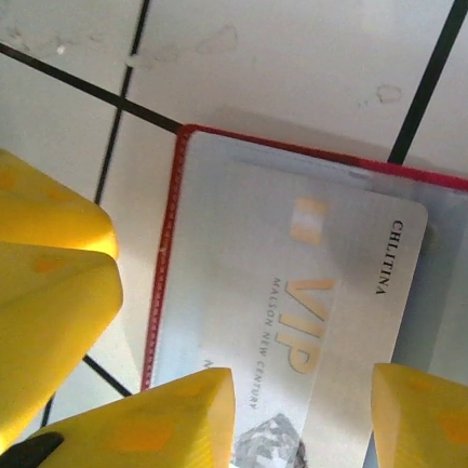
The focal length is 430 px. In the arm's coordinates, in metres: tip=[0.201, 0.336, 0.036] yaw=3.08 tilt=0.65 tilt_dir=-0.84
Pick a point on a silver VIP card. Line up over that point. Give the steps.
Silver VIP card: pixel (313, 303)
Spot straight below the gripper: (326, 369)
Offset right in the picture ≈ -0.003 m
Offset up in the picture ≈ 0.017 m
Picture right, in the arm's axes = (cos(yaw), sin(yaw)) = (cos(3.08), sin(3.08)) = (-0.998, 0.062)
Picture up, in the arm's axes = (-sin(yaw), cos(yaw)) = (-0.062, -0.998)
Move = offset right · picture right + offset up · picture up = -0.003 · (-0.998, 0.062) + 0.017 · (-0.062, -0.998) = (0.002, -0.017) m
Goal = tip + move = (0.201, 0.336) + (0.002, -0.017) = (0.203, 0.319) m
Distance to move = √(0.002² + (-0.017)²) = 0.017 m
Lined up before the move (within 0.02 m)? 0.017 < 0.02, so yes
